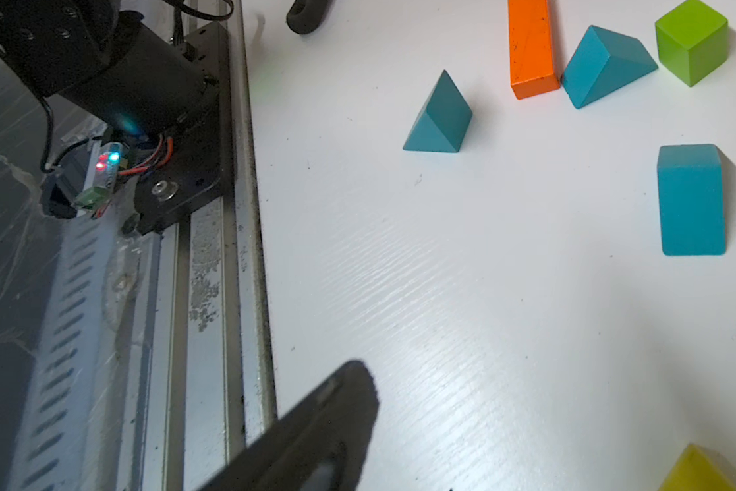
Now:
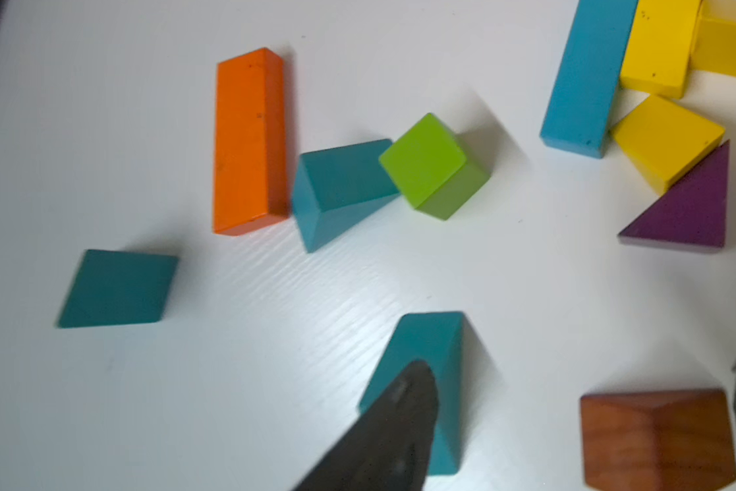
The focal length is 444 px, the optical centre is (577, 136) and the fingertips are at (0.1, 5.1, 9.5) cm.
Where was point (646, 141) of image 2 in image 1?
out of view
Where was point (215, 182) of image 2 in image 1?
[510, 58]
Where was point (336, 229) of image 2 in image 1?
[604, 89]
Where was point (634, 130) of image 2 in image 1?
out of view
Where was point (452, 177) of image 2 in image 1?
[712, 34]
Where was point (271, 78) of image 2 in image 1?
[547, 1]
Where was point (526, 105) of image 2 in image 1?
out of view
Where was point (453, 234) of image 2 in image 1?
[699, 96]
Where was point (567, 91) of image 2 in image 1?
out of view
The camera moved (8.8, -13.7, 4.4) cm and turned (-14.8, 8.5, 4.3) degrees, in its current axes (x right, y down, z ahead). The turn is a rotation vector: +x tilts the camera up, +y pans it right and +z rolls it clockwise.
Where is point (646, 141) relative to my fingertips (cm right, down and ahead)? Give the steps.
Same point in image 1: out of view, so can't triangulate
Depth ≈ 19.5 cm
Right of the camera = (x - centre x) * depth / focal length = (646 - 577) * 19.5 / 444 = 3.0 cm
Down from the camera = (y - centre y) * depth / focal length = (141 - 136) * 19.5 / 444 = 0.2 cm
Offset = (right, down, depth) - fingertips = (3.0, 0.2, 19.5) - (0.1, 5.1, 9.5) = (2.9, -4.9, 10.0) cm
Between the fingers? no
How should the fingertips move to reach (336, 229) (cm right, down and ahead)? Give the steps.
Same point in image 1: (604, 89)
Lens distortion: small
With the camera's turn undone = (604, 89) rotated by (14.8, -8.5, -4.3) degrees = (529, -33)
Disparity in y = -33 - 229 = -262 px
Pixels from centre = -33 - 136 = -169 px
Depth = (focal length * move down - pixels from centre * move ahead) / disparity = (444 * (-13.7) - (-169) * 4.4) / (-262) = (-6082.8 - (-743.6)) / (-262) = -5339.2 / (-262) = 20.4 cm
Right of the camera ≈ -11.2 cm
Down from the camera ≈ 4.0 cm
Offset = (right, down, depth) - fingertips = (-11.2, 4.0, 20.4) - (0.1, 5.1, 9.5) = (-11.3, -1.1, 10.9) cm
Between the fingers? no
